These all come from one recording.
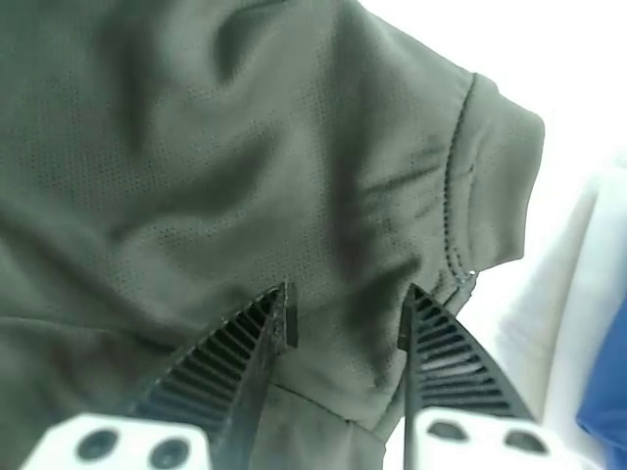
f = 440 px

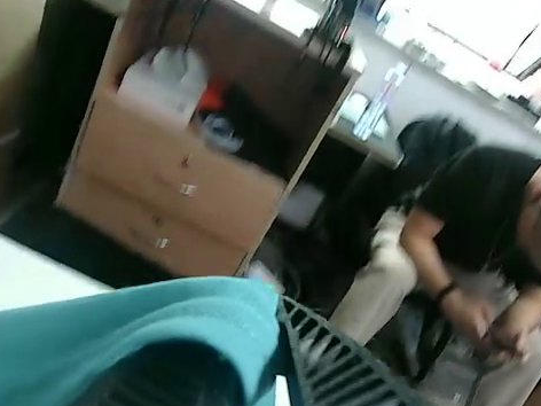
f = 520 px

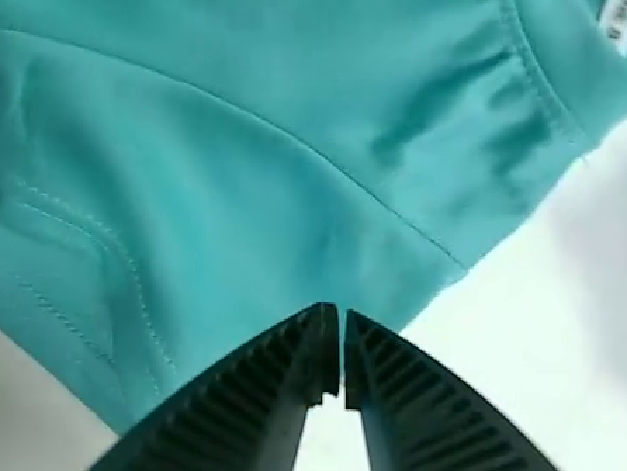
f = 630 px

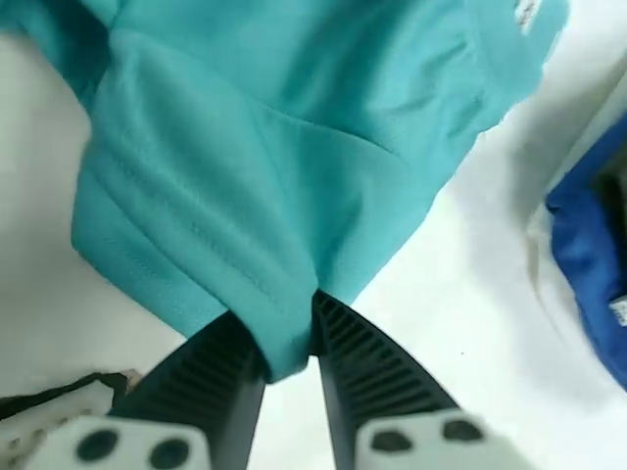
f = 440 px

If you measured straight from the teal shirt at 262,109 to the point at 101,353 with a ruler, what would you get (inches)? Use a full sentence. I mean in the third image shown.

A string stretched from the teal shirt at 262,109 to the point at 101,353 would measure 3.2 inches.

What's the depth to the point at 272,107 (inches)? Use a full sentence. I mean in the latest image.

The point at 272,107 sits 7.0 inches from the camera.

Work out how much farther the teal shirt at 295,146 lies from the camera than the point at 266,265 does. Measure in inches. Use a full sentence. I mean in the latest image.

Measured from the camera, the teal shirt at 295,146 sits behind the point at 266,265 by 1.9 inches.

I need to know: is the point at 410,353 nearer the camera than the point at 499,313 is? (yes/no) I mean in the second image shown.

no

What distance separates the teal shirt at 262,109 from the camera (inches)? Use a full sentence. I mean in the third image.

Looking through the camera, the teal shirt at 262,109 is about 6.8 inches away.

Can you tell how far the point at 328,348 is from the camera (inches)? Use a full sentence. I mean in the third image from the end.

From the look of it, the point at 328,348 is 4.2 inches from the camera.

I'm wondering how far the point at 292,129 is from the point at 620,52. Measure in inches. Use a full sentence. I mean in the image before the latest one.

The distance separating the point at 620,52 and the point at 292,129 is roughly 3.6 inches.

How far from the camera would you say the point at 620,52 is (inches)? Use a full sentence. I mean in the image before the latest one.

From the lens, the point at 620,52 is about 6.6 inches away.

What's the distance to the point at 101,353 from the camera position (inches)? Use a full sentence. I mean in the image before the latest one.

The range from the camera to the point at 101,353 is 7.2 inches.

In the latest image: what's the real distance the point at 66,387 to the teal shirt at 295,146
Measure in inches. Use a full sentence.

The Euclidean distance from the point at 66,387 to the teal shirt at 295,146 measures 5.9 inches.

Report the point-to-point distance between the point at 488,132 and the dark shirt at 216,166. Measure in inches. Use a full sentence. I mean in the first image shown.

The estimated distance from the dark shirt at 216,166 to the point at 488,132 is 3.5 inches.

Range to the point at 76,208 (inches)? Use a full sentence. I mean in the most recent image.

The distance from the camera to the point at 76,208 is 7.3 inches.

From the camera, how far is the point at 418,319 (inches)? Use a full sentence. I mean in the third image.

The scene depth at the point at 418,319 is 7.5 inches.

